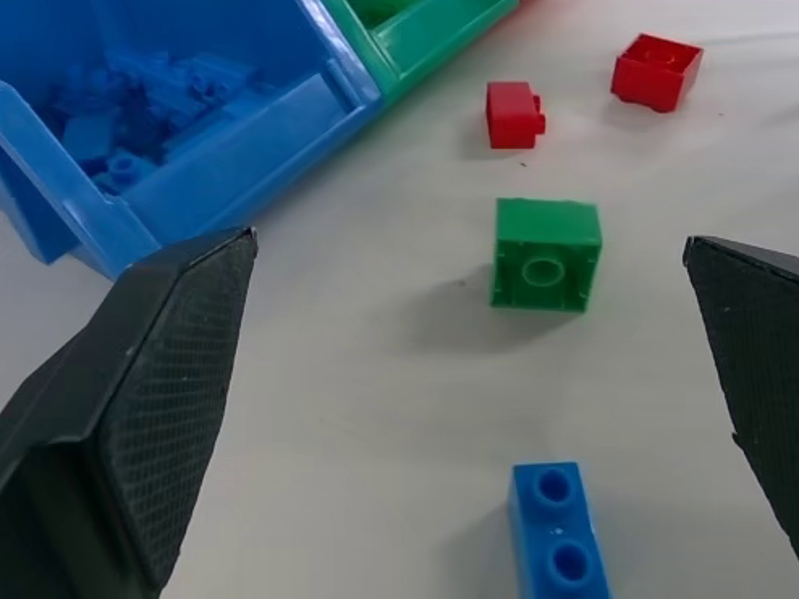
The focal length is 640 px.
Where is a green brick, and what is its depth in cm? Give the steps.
Pixel: (547, 238)
Endpoints: (544, 308), (550, 201)
Span in the image = √((550 − 544)² + (308 − 201)²) = 107 px
Physical span ≈ 3.5 cm
Depth = focal length × physical span / span in the image = 640 × 3.5 / 107 = 20.9 cm
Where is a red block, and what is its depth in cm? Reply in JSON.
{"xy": [655, 72], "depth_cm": 28.6}
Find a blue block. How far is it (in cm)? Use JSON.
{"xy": [550, 522], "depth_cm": 14.1}
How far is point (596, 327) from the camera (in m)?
0.203
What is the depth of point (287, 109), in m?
0.228
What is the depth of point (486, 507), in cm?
16.1
